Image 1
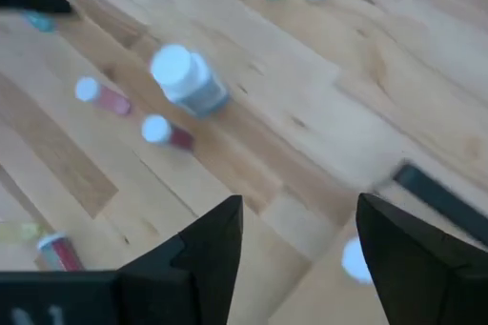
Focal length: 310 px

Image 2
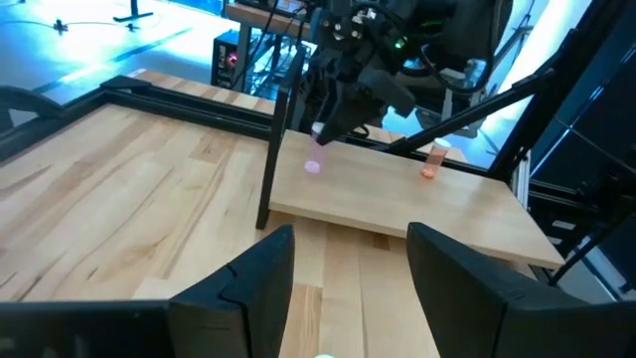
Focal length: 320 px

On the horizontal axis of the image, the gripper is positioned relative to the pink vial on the left.
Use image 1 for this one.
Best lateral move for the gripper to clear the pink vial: right.
